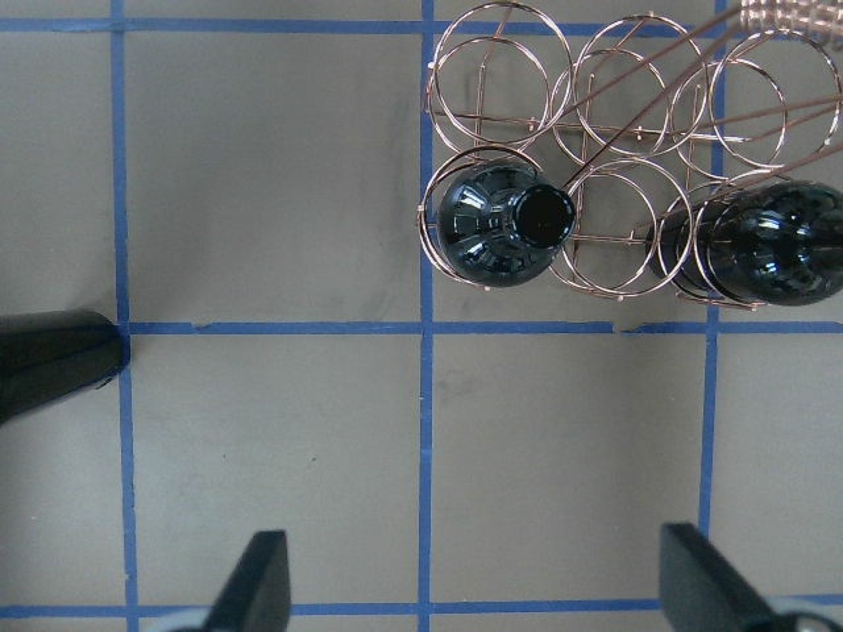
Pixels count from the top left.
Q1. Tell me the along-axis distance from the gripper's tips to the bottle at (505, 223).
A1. Approx. 106 millimetres

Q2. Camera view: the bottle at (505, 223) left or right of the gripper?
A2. Right

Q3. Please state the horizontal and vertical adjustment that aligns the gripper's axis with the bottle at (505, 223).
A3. Right 22 millimetres / up 85 millimetres

